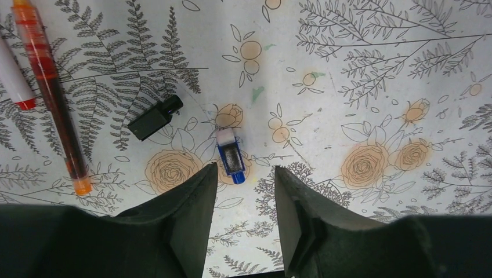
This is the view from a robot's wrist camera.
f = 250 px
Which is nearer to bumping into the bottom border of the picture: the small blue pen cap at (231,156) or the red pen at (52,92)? the small blue pen cap
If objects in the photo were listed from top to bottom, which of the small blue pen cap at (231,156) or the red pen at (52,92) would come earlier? the red pen
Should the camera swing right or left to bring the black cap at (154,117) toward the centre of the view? left
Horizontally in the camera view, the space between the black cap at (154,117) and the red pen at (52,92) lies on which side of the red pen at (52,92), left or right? right
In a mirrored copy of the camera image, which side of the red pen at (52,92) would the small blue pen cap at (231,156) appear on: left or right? left
